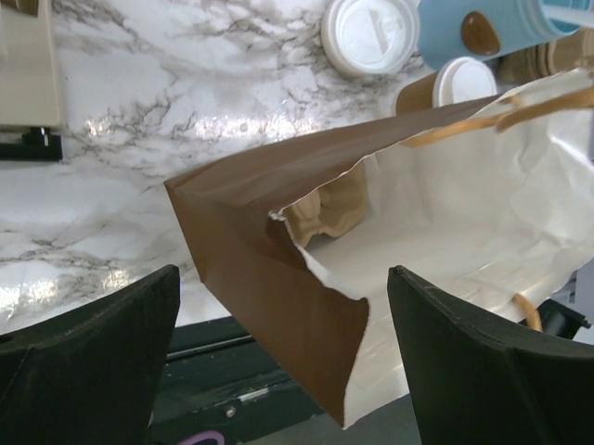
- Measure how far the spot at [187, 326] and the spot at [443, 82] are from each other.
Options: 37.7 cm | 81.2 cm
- 37.7 cm
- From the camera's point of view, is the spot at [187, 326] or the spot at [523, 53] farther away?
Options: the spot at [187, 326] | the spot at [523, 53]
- the spot at [523, 53]
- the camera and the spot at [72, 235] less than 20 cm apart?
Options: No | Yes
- No
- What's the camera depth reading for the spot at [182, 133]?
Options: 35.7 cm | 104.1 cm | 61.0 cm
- 35.7 cm
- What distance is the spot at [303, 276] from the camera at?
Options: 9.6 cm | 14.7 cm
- 14.7 cm
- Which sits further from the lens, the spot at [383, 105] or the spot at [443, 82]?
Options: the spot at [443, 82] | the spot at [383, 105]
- the spot at [383, 105]
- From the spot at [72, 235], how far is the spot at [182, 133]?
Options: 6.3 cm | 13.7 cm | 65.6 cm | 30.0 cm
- 13.7 cm
